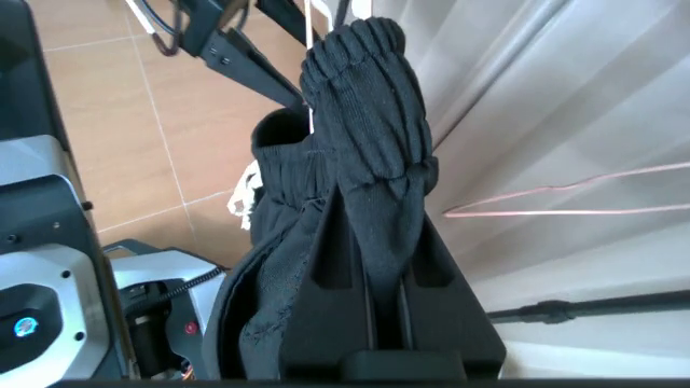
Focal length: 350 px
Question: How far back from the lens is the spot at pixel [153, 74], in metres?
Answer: 1.437 metres.

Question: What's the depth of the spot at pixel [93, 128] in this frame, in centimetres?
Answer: The depth is 130.4 centimetres.

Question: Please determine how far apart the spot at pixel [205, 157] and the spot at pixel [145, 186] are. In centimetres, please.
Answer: Somewhere around 24.0 centimetres.

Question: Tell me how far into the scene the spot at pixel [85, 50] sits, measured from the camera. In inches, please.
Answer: The camera is 55.6 inches from the spot at pixel [85, 50].

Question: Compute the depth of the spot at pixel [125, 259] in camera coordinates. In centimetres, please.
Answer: The depth is 96.1 centimetres.

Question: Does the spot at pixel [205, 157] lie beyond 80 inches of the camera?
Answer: no

